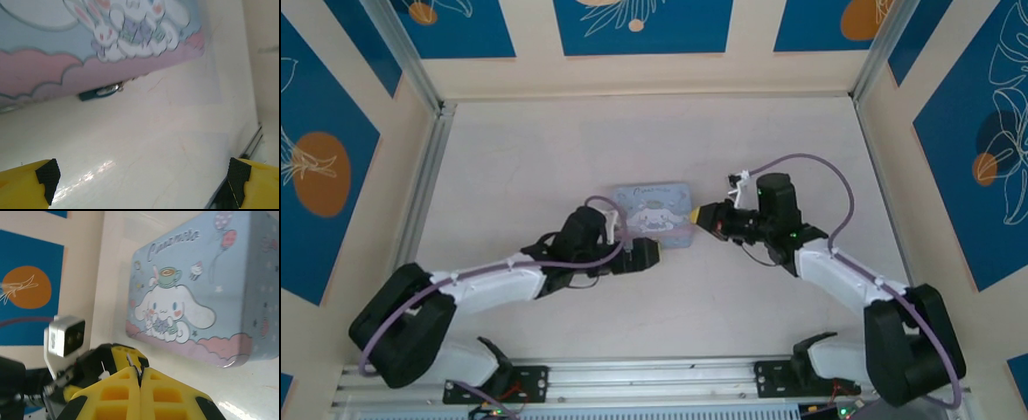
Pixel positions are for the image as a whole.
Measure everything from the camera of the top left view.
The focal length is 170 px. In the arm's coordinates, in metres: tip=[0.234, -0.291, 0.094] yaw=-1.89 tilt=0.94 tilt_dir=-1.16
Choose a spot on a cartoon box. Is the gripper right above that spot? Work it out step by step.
Cartoon box: pixel (65, 65)
Spot straight below the gripper: (79, 153)
Offset right in the picture ≈ -0.043 m
Offset up in the picture ≈ 0.048 m
Picture right, in the arm's axes = (cos(yaw), sin(yaw)) = (cos(-1.89), sin(-1.89)) = (-0.314, -0.949)
Picture up, in the arm's axes = (-sin(yaw), cos(yaw)) = (0.949, -0.314)
Move = offset right × picture right + offset up × picture up = -0.043 × (-0.314, -0.949) + 0.048 × (0.949, -0.314) = (0.059, 0.026) m
Target = tip + move = (0.234, -0.291) + (0.059, 0.026) = (0.293, -0.265) m
Distance to move = √(0.059² + 0.026²) = 0.064 m
Lined up (within 0.02 m)? 0.064 ≥ 0.02, so no
